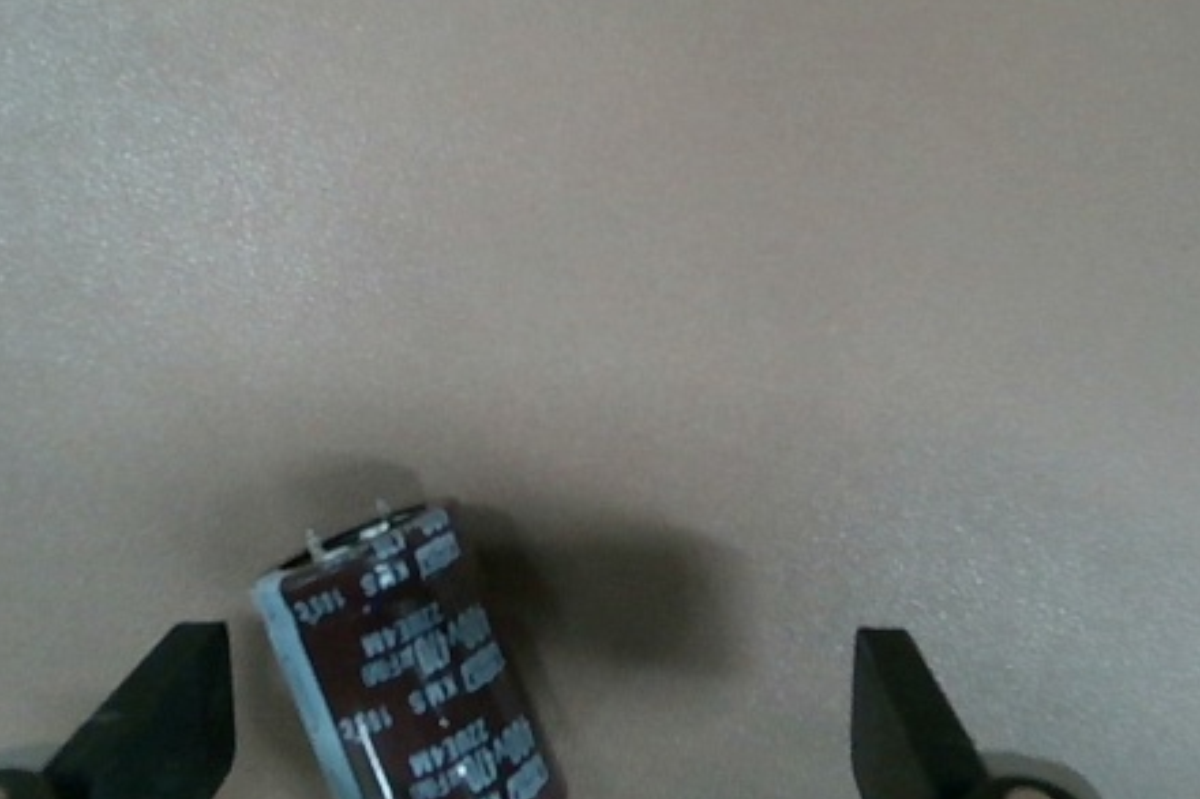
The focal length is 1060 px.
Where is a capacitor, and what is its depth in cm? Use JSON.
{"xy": [415, 699], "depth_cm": 13.6}
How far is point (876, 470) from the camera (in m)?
0.175
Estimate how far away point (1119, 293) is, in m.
0.183
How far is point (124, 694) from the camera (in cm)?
12.8
